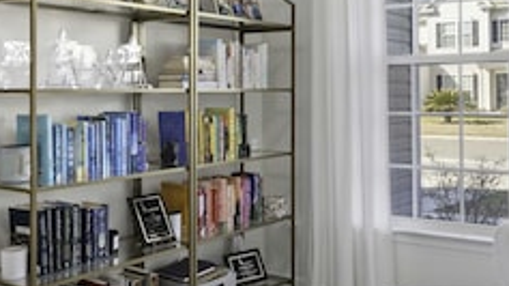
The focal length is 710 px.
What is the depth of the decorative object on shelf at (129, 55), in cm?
315.8
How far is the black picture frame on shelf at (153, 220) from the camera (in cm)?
334.2
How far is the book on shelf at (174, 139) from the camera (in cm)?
348.2
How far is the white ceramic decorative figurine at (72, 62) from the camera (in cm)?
290.4
